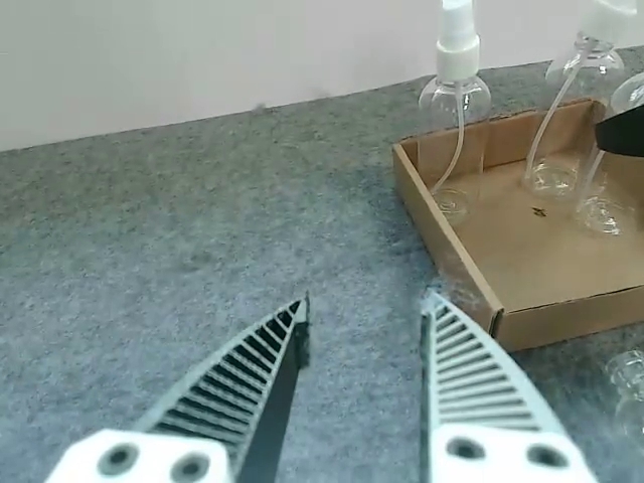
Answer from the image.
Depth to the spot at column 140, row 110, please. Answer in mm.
455
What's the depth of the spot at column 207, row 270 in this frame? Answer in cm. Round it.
31
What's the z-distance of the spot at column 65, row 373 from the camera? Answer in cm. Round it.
27
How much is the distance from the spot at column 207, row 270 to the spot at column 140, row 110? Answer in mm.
232
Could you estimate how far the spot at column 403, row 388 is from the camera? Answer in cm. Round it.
23
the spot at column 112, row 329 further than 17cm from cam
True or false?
True.
